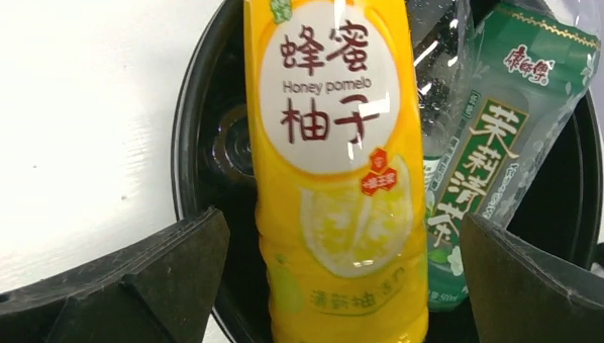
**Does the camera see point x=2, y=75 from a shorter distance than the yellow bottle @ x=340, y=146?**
No.

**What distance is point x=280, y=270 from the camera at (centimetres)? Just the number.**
15.0

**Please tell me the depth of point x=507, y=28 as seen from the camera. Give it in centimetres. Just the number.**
19.8

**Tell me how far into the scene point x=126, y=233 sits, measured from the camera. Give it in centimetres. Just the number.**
39.8

